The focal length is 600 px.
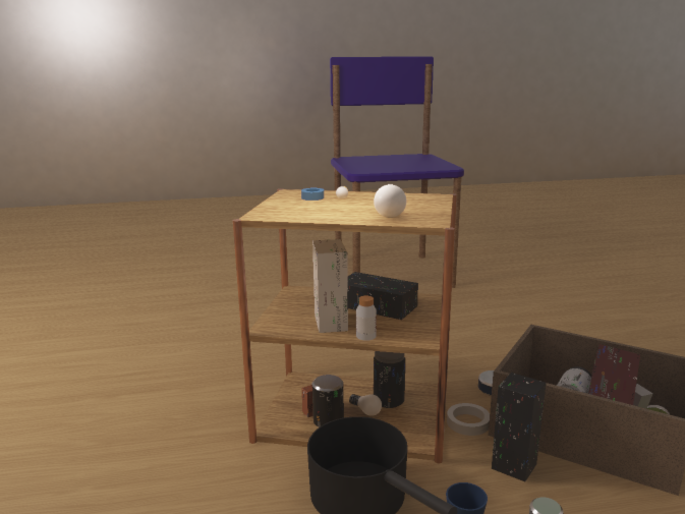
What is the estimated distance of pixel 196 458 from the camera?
1332 millimetres

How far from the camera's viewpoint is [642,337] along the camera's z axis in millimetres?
1883

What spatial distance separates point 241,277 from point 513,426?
643mm

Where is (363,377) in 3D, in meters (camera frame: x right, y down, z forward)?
(0.060, 0.338, 1.668)

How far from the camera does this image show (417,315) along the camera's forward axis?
1.397 meters

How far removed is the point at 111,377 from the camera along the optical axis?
1688mm

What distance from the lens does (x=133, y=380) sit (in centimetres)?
166.9

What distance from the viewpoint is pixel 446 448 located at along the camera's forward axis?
1.354 m

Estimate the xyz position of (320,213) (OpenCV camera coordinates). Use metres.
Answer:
(-0.048, -0.092, 1.272)

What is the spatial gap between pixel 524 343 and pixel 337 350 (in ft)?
1.889

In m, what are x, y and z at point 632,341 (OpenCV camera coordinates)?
(0.909, 0.265, 1.856)

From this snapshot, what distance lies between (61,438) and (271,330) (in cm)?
57.9

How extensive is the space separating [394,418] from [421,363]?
321mm

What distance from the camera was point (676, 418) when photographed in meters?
1.158

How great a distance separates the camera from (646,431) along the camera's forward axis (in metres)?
1.193

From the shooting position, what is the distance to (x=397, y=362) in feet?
4.767

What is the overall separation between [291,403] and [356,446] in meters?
0.276

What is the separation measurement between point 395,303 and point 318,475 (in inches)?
16.67
